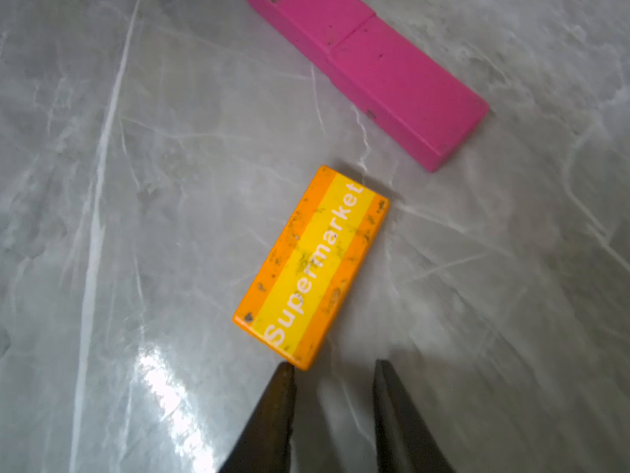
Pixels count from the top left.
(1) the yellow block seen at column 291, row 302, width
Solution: 28 millimetres.
